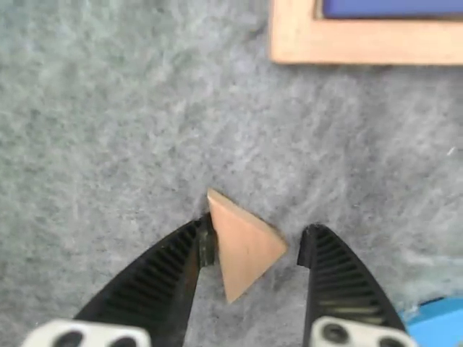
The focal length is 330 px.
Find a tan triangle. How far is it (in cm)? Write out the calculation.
Position in the image: (242, 249)
Edges: (217, 246), (278, 234)
Size in the image = √((278 - 217)² + (246 - 234)²) = 62 px
Actual size ≈ 2.1 cm
Distance = focal length × actual size / size in the image = 330 × 2.1 / 62 = 11.2 cm
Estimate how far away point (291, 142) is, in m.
0.103
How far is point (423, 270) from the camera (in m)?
0.128
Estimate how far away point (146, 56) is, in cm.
9.1
